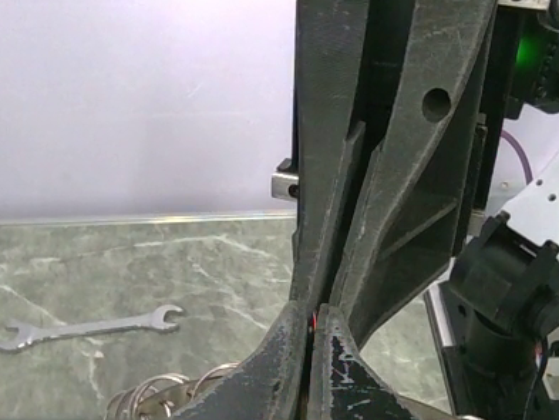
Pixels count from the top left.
[INFO] wrench in view: yes
[INFO] the spot at (108, 90) distance from lens: 27.7 inches
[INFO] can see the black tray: no
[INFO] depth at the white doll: not in frame
